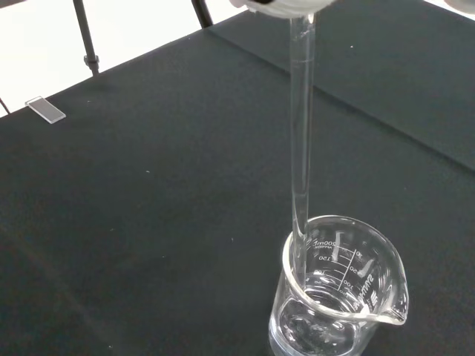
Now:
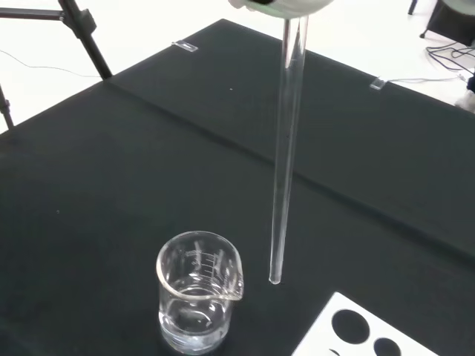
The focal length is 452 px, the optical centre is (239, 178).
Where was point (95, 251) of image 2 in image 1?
[188, 225]
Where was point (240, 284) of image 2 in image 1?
[402, 301]
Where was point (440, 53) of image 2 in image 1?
out of view
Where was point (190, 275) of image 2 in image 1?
[314, 273]
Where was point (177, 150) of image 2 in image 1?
[286, 114]
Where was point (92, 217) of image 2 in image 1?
[186, 184]
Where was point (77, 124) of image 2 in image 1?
[173, 74]
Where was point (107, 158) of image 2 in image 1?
[205, 116]
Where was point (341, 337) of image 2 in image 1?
out of view
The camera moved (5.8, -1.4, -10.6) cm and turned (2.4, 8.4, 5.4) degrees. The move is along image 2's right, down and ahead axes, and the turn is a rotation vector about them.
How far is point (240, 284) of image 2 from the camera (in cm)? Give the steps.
Match in image 1: (402, 301)
Lens distortion: small
Corrected for the turn = (402, 301) rotated by (-2.4, -8.4, -5.4) degrees = (343, 303)
Disparity in x = 343 − 240 = 103 px
Pixels from centre = 343 − 239 = 104 px
Depth = (focal length × move right − pixels from centre × move ahead) ÷ disparity = (452 × 5.8 − 104 × (-10.6)) ÷ 103 = (2621.6 − (-1102.4)) ÷ 103 = 3724 ÷ 103 = 36.2 cm
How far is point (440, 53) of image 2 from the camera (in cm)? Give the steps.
Match in image 1: out of view, so can't triangulate
Estimated depth ≈ 297.2 cm
